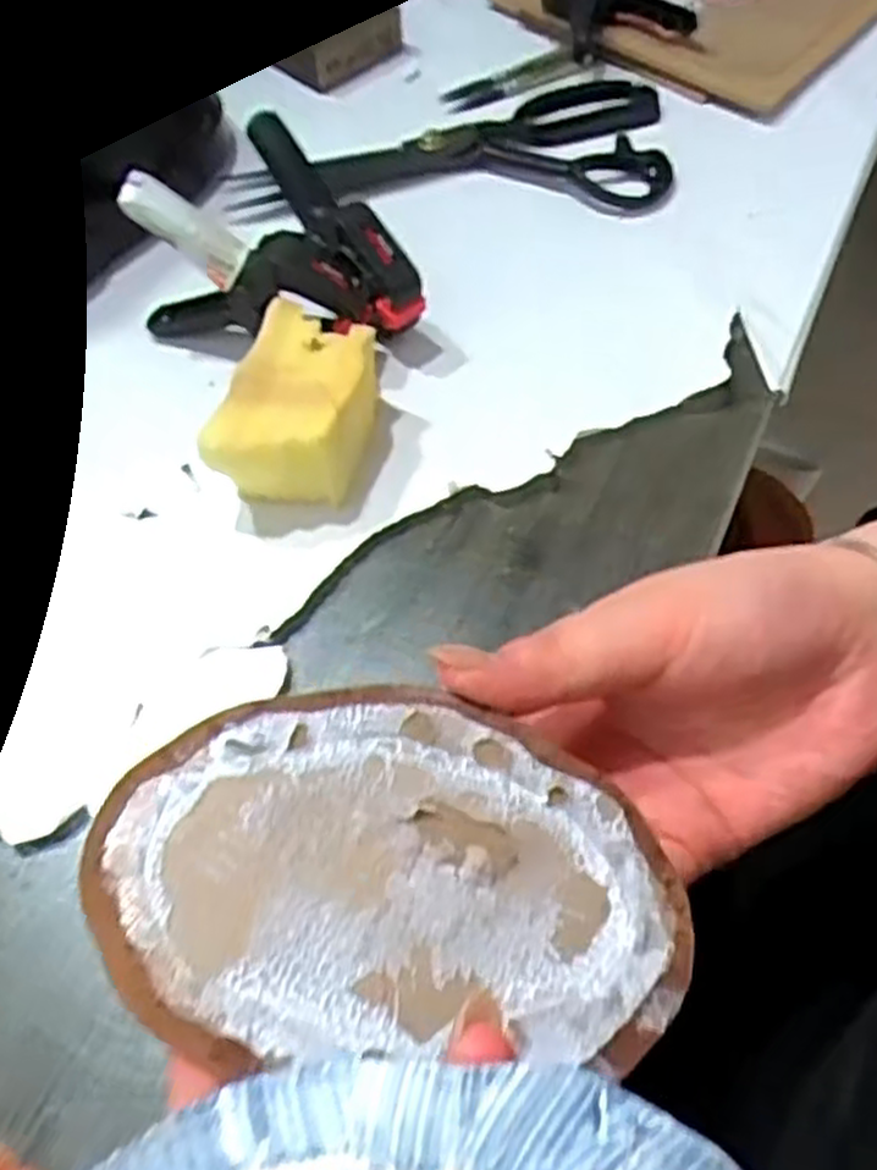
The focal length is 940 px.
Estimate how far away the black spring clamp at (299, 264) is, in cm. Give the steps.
Edges: (149, 316), (422, 314)
True size: about 12.4 cm
Size in the image = sqrt((422 - 149)^2 + (316 - 314)^2) = 273 px
Distance from the camera = focal length * true size / size in the image = 940 * 12.4 / 273 = 42.7 cm
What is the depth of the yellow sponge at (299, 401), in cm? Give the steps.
Edges: (318, 319), (246, 499)
True size: about 8.1 cm
Size in the image = sqrt((318 - 246)^2 + (499 - 319)^2) = 194 px
Distance from the camera = focal length * true size / size in the image = 940 * 8.1 / 194 = 39.2 cm
